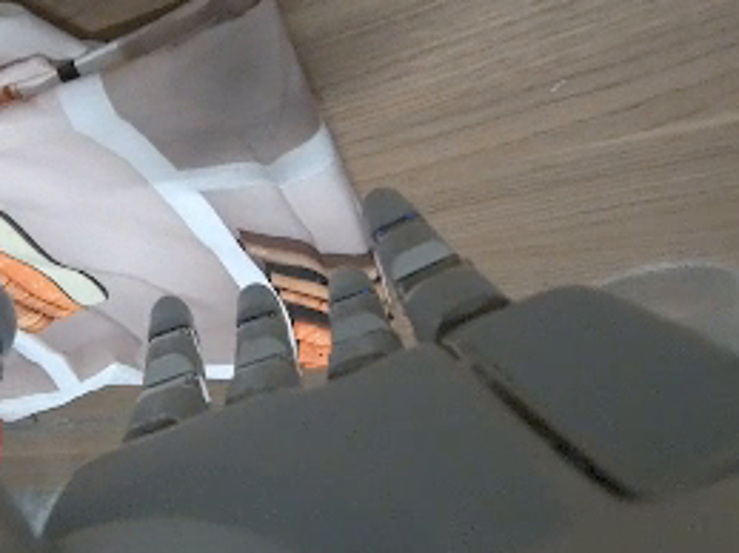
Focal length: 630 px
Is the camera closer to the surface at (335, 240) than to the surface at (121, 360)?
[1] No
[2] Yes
[2]

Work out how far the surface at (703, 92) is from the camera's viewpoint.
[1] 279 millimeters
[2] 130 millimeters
[1]

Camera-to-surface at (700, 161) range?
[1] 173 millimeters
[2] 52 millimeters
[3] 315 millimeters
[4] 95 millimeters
[3]

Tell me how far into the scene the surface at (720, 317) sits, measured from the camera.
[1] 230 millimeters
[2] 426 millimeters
[2]

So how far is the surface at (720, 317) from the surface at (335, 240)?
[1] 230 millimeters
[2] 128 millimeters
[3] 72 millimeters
[1]

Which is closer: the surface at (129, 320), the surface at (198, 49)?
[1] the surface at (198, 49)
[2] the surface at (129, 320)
[1]

